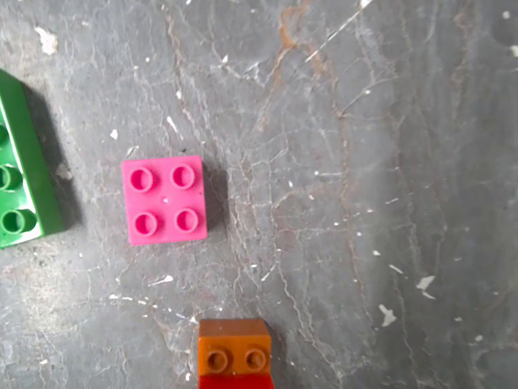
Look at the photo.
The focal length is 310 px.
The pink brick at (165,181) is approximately 3.1 centimeters in width.
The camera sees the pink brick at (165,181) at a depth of 12.5 centimeters.
